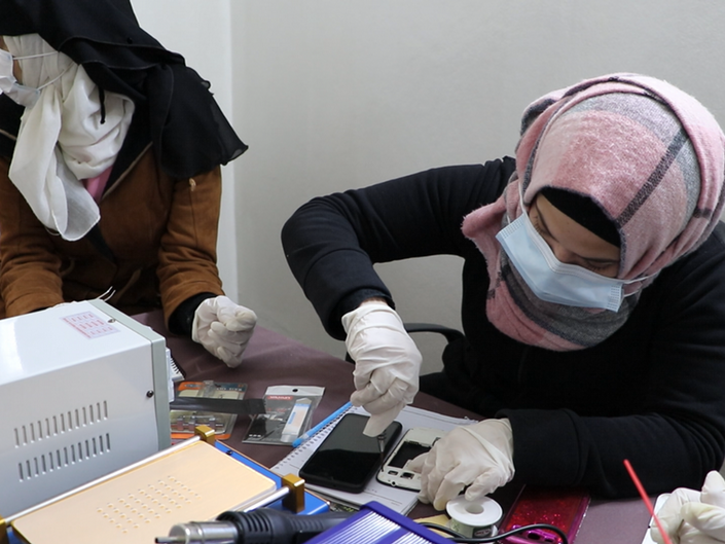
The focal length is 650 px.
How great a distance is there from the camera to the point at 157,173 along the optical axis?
145 cm

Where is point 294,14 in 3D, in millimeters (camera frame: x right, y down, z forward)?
(-201, -762, 1920)

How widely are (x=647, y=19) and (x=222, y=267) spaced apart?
1.63 m

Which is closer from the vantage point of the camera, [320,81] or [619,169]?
[619,169]

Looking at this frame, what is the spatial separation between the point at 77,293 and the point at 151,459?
0.94m

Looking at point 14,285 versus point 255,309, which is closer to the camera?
point 14,285

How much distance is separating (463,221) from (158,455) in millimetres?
667

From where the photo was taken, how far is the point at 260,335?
1182mm

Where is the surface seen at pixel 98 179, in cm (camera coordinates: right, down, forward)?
(-57, -20, 141)

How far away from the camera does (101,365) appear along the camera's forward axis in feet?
2.10

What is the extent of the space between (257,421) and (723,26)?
1.04m

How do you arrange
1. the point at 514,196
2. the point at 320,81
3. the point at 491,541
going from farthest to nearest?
the point at 320,81 > the point at 514,196 > the point at 491,541

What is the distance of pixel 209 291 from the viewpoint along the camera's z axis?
51.7 inches

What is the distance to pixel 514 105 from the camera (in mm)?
1456

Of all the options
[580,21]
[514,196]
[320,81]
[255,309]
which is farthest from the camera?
[255,309]

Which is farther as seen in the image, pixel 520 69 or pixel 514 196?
pixel 520 69

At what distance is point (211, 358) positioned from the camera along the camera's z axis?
111 cm

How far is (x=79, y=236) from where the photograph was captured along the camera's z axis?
53.0 inches

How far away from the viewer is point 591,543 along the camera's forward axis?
0.71m

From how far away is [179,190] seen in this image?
145cm

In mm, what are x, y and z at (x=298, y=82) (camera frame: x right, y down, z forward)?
(-194, -575, 1969)

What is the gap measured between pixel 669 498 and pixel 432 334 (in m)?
1.06

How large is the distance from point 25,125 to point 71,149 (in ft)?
0.32
